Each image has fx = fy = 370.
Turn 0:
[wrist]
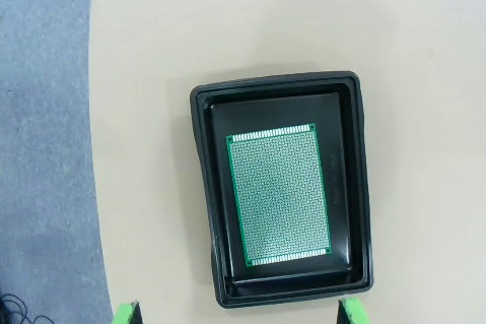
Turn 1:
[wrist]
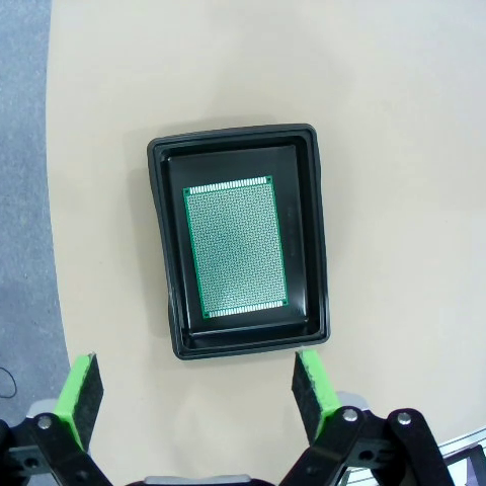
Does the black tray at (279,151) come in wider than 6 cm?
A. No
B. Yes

B.

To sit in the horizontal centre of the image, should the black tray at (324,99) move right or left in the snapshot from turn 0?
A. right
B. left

B.

